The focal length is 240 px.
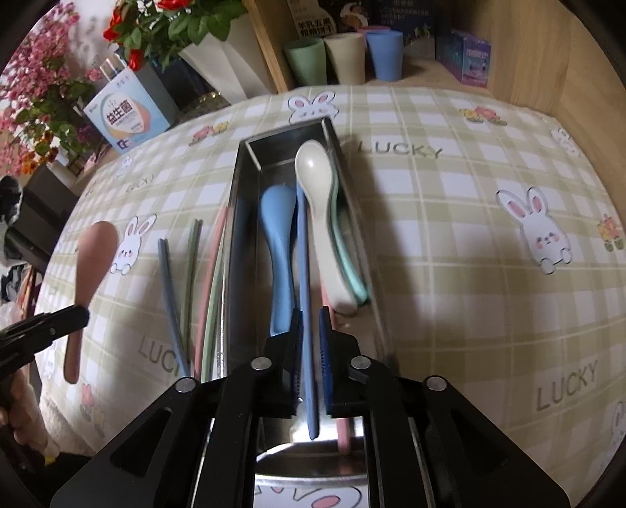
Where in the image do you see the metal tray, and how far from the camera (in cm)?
(239, 235), 17.4 cm

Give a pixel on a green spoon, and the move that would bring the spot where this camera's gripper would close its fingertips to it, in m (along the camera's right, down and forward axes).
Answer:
(352, 270), offset (0.027, -0.030, 0.023)

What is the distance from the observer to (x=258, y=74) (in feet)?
1.105

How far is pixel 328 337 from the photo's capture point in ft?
0.320

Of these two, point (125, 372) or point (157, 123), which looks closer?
point (125, 372)

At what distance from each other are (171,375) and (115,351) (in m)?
0.102

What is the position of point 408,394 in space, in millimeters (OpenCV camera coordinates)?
(34, 46, 68)

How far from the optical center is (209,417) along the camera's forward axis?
63mm

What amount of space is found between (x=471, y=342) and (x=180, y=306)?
0.237 metres

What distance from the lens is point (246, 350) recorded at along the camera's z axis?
0.475 feet

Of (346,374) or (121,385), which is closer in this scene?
(346,374)

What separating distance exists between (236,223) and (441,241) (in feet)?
0.517

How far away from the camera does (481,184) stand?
18.2 cm

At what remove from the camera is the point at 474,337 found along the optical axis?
0.426 feet

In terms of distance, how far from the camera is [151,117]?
0.464m

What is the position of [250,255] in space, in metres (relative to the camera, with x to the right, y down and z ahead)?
(-0.046, -0.003, 0.185)

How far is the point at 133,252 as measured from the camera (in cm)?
25.3

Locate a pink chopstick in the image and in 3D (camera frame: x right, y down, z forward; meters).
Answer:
[340,430], at (0.019, 0.102, 0.118)

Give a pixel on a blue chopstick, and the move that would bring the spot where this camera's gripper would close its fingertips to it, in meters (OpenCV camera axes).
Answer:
(303, 250), offset (-0.005, -0.043, 0.052)

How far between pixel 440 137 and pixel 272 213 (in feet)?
0.691

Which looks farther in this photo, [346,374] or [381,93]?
[381,93]
